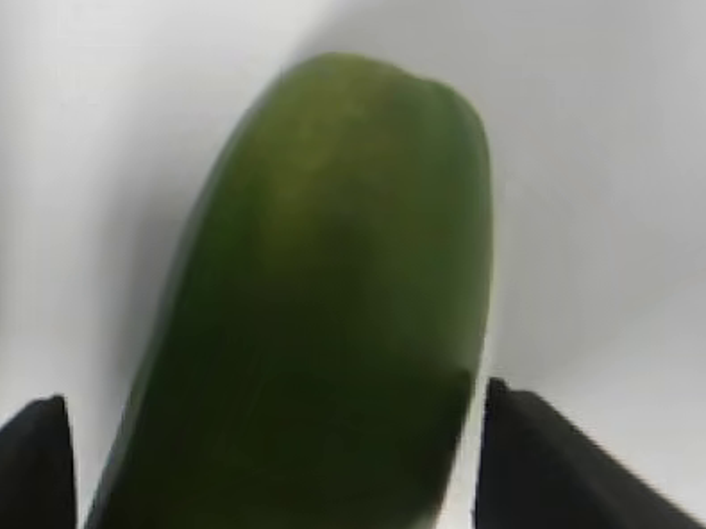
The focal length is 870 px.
> I need the distance from the fingertips to the cucumber at pixel 265,512. Say it as you would aloud.
Two centimetres
